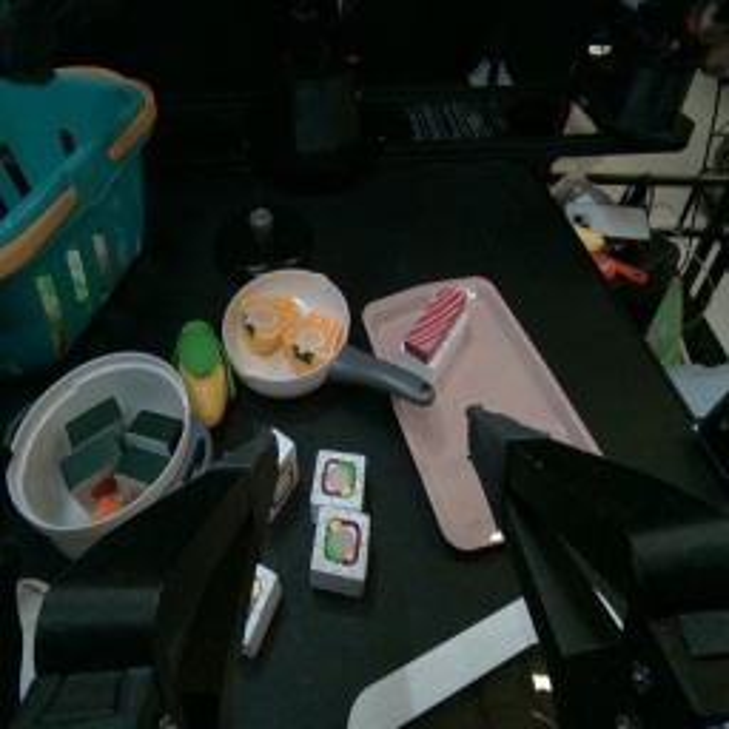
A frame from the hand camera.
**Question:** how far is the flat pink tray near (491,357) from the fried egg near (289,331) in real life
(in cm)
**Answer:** 19.2 cm

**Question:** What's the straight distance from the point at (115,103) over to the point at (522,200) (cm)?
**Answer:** 48.8 cm

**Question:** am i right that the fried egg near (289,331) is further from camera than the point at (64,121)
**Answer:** no

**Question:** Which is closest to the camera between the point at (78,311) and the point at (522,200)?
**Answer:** the point at (78,311)

